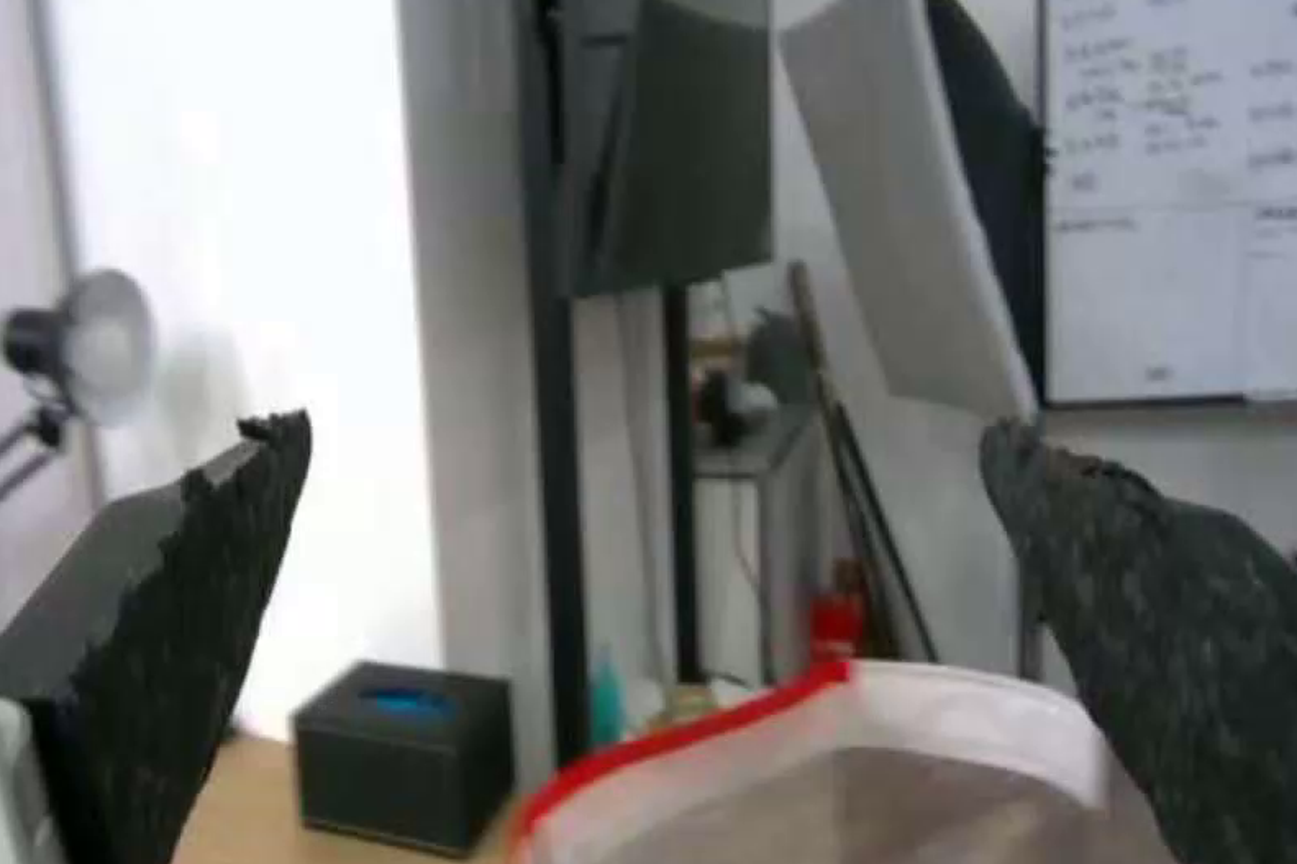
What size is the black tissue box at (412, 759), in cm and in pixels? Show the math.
True size ≈ 22.3 cm
Edges: (297, 744), (512, 772)
Size in the image = √((512 - 297)² + (772 - 744)²) = 217 px
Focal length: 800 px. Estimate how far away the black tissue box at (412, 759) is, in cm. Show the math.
Distance = focal length × true size / size in the image = 800 × 22.3 / 217 = 82.2 cm
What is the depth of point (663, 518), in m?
1.48
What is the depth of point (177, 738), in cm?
9.0
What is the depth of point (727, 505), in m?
1.92
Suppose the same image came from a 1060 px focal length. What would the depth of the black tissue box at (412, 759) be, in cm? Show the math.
Distance = focal length × true size / size in the image = 1060 × 22.3 / 217 = 108.9 cm
